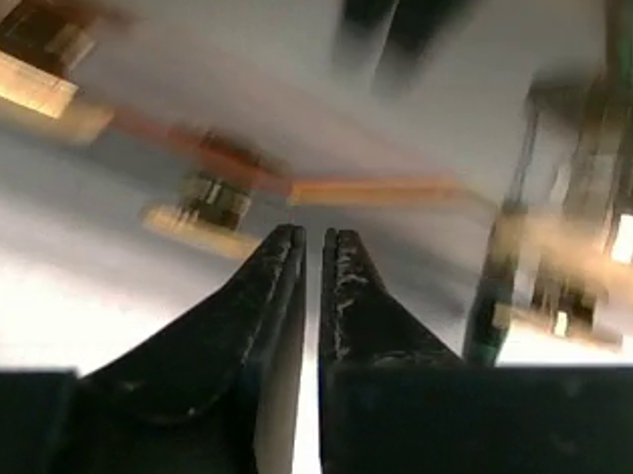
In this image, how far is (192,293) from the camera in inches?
11.77

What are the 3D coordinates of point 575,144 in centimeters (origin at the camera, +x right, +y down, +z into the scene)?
(4.1, -1.5, 12.4)

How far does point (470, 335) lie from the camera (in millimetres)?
378

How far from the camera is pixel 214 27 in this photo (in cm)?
12.7

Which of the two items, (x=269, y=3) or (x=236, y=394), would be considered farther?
(x=269, y=3)

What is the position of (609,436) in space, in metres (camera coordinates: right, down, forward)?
(0.012, 0.008, 0.033)

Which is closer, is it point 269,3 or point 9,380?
point 9,380

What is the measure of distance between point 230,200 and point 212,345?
16.1 cm

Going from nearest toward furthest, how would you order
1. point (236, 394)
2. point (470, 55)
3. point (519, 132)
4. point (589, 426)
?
point (589, 426) → point (236, 394) → point (470, 55) → point (519, 132)

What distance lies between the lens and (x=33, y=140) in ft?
0.867

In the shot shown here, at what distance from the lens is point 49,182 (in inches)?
10.56

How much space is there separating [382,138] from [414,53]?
4.5cm

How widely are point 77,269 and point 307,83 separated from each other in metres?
0.162

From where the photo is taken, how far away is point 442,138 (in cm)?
14.4

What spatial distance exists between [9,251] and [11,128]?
40 mm

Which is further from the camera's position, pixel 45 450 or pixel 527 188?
pixel 527 188

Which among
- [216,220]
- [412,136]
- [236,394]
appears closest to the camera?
[236,394]

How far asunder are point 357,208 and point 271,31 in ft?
0.378

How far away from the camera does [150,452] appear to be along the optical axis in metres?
0.047

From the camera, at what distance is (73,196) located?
27.3 centimetres

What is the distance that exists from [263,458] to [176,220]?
0.163 m

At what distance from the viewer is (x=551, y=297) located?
228 millimetres

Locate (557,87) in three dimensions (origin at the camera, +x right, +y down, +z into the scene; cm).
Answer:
(3.3, -2.1, 10.7)
